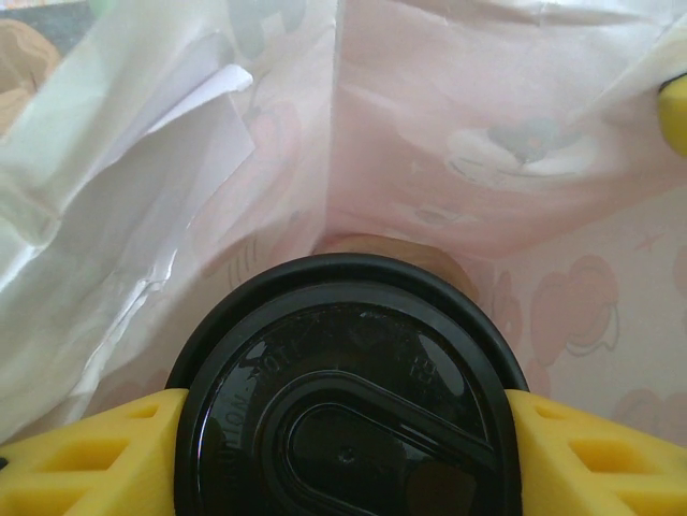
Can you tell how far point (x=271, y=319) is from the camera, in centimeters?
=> 8.8
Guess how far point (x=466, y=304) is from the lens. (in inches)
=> 3.8
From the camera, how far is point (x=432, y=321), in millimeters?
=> 88
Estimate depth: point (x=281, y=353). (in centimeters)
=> 8.7
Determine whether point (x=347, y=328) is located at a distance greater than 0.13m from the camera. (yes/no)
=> No
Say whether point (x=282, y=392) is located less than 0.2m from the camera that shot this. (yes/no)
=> Yes
